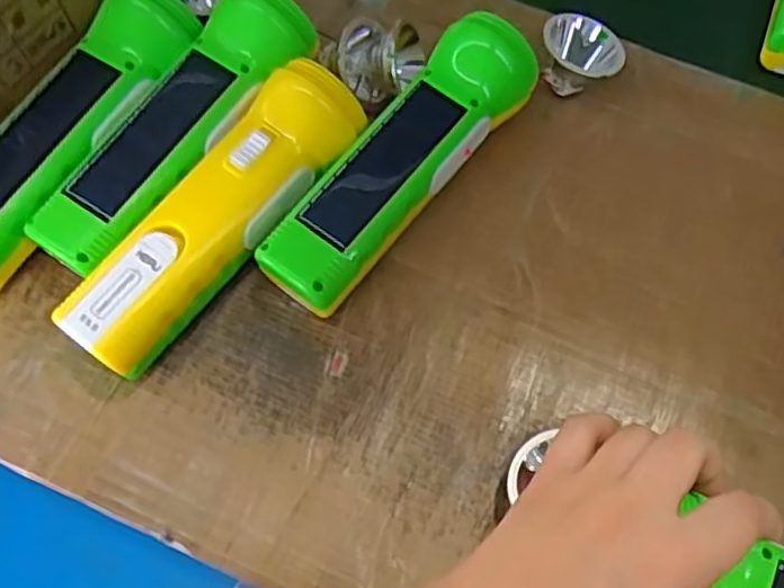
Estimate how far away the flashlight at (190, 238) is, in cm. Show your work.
Edge pixels: (339, 80), (90, 353)
Physical span ≈ 17.2 cm
Span in pixels = √((339 − 90)² + (353 − 80)²) = 369 px
Focal length ≈ 750 px
Distance from the camera = focal length × physical span / span in pixels = 750 × 17.2 / 369 = 35.0 cm
